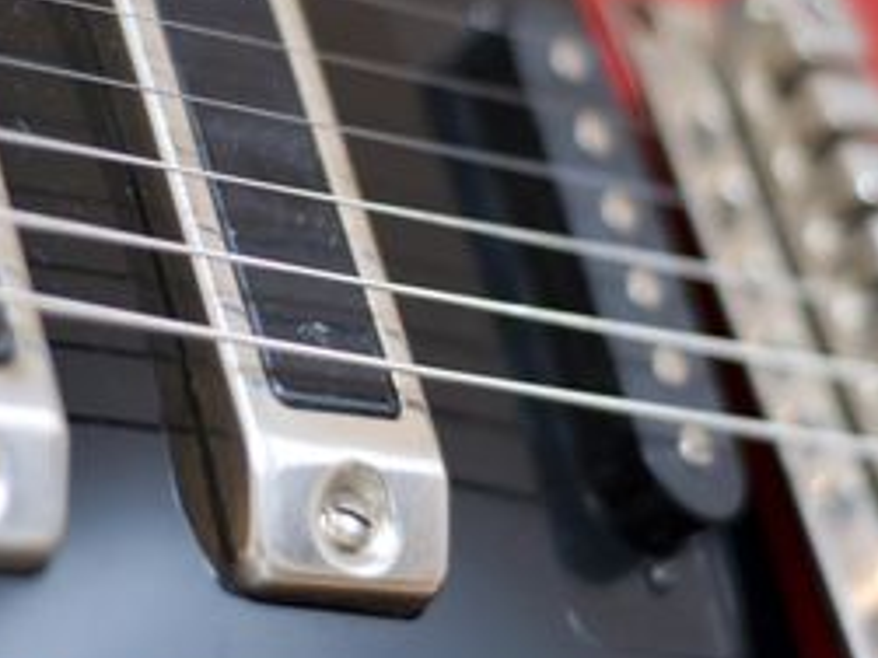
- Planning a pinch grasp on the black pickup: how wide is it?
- Roughly 19 mm.
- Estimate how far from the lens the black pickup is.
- Depth: 407 mm.
